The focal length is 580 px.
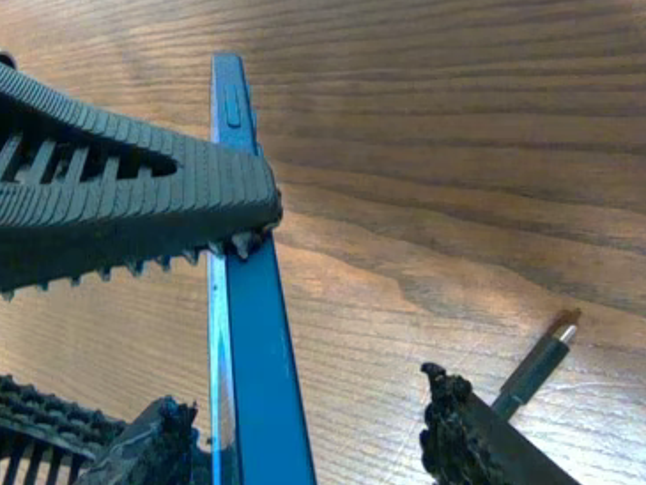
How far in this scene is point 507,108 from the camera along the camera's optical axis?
0.202 metres

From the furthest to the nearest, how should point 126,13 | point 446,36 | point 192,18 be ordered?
point 126,13 → point 192,18 → point 446,36

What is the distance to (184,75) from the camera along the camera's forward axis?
298mm

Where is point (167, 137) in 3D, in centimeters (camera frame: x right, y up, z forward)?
(-2.2, 1.5, 8.1)

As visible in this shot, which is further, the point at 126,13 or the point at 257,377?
the point at 126,13

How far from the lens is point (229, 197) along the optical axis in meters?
0.075

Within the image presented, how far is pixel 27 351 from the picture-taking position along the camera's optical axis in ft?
1.141

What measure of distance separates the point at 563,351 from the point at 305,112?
14.1cm

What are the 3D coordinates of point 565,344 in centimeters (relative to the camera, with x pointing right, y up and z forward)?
(7.3, -3.1, 17.9)

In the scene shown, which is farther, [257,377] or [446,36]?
[446,36]

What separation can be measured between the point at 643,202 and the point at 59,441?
0.173 m

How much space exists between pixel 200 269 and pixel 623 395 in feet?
0.593

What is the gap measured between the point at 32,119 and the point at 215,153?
25mm

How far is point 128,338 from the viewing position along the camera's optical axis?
297 millimetres

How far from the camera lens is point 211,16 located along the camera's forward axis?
29.2 centimetres

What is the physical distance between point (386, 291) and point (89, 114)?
0.154 m

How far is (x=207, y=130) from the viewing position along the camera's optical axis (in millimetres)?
283

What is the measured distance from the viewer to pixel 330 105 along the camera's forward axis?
24.4cm

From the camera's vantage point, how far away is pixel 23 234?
5.7 cm

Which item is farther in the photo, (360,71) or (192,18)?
(192,18)

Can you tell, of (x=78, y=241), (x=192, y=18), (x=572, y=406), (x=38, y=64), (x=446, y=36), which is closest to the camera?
(x=78, y=241)

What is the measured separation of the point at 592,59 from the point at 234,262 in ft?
0.529

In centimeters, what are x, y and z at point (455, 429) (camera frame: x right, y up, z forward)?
(1.8, -2.6, 8.2)
